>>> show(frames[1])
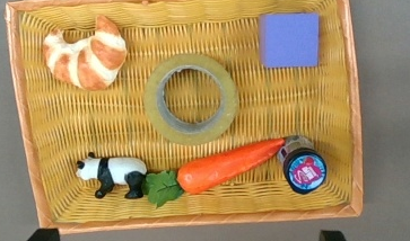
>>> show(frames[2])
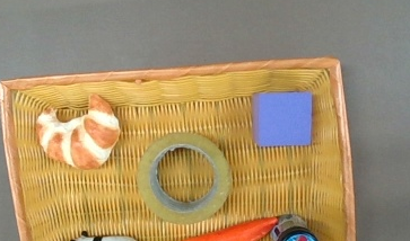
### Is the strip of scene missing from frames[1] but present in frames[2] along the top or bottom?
Top

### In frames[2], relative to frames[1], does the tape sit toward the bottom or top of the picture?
Bottom

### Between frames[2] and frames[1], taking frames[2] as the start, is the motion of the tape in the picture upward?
Yes

